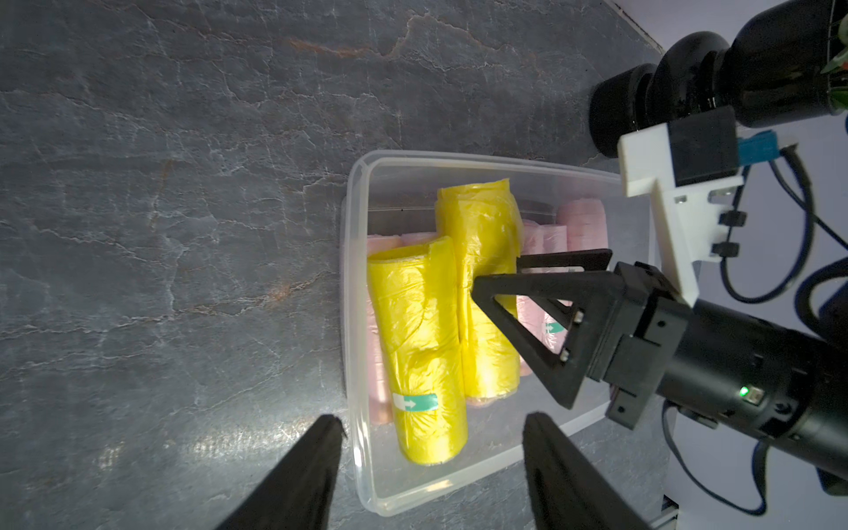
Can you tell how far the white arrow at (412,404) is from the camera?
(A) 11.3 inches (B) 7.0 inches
B
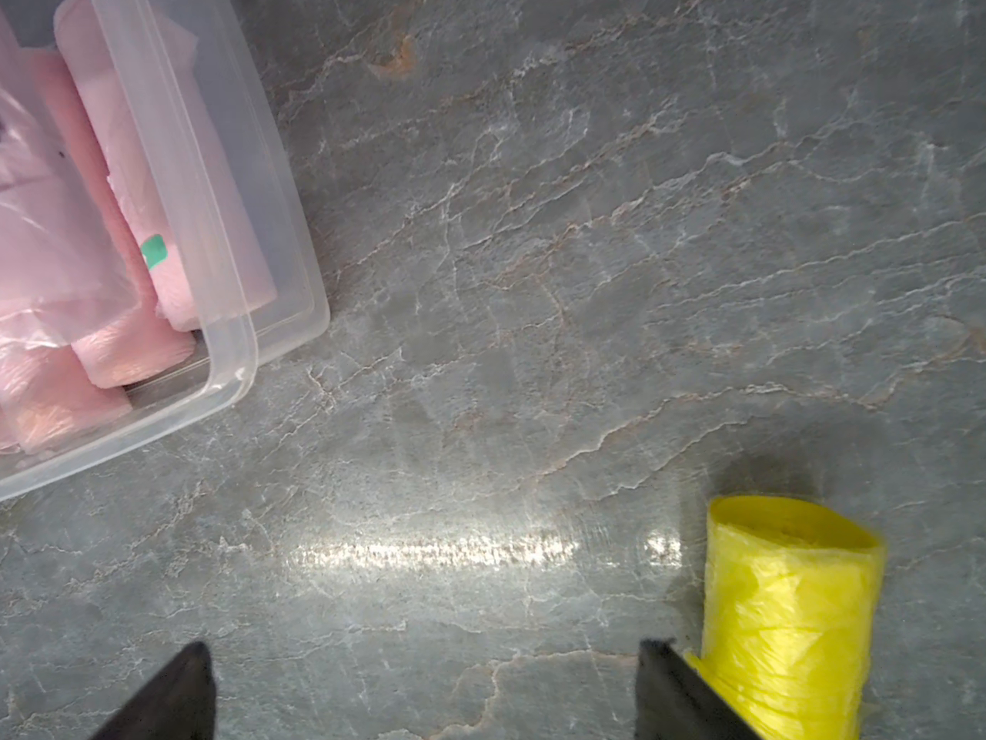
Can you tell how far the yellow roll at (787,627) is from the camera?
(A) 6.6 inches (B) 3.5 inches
A
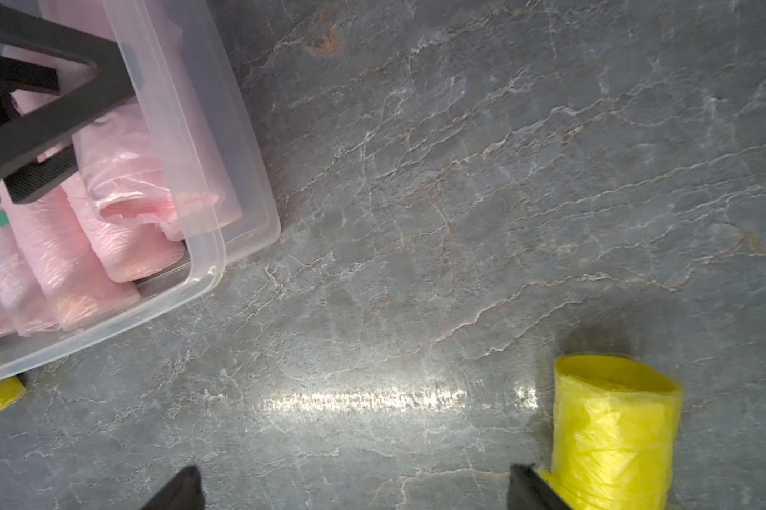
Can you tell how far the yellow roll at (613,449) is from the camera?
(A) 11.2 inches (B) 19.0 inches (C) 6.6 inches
C
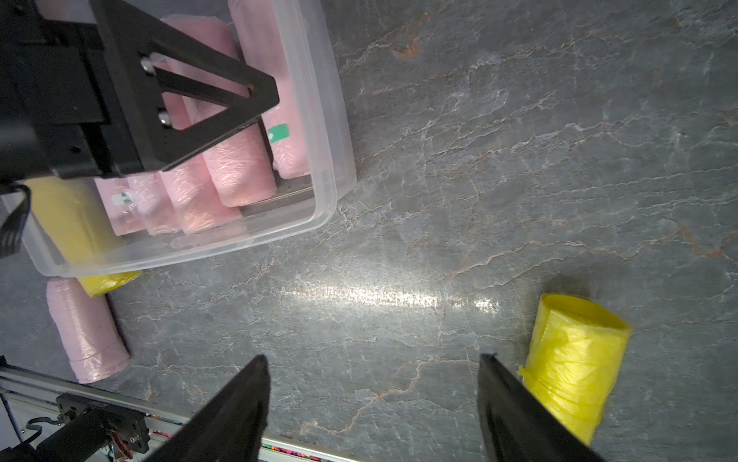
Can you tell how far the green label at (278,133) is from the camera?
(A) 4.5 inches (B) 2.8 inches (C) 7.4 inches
C
